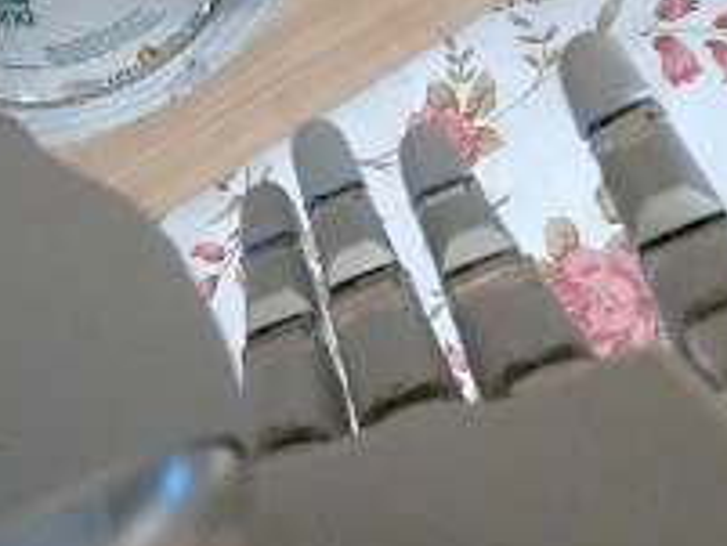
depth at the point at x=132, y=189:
45.7 cm
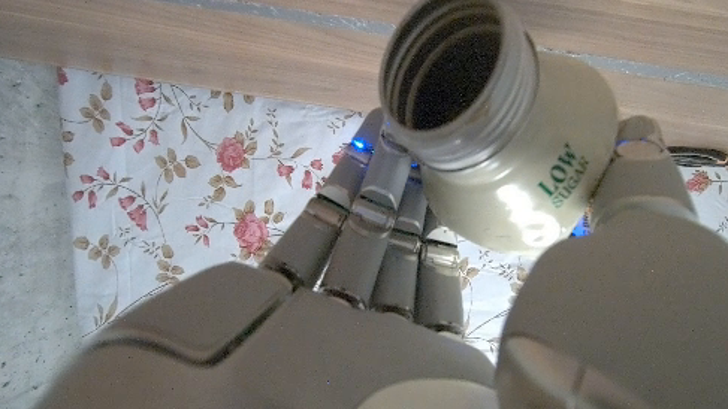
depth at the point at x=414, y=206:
12.7 cm
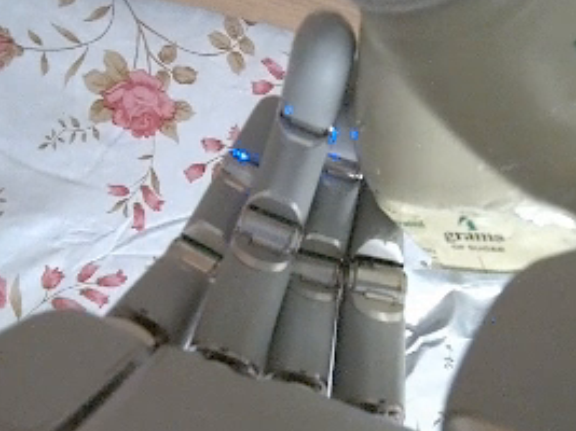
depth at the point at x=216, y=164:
45.3 cm
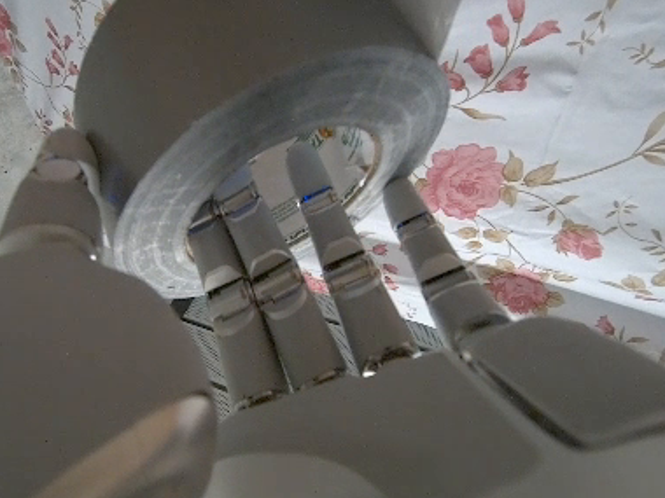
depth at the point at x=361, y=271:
11.1 cm
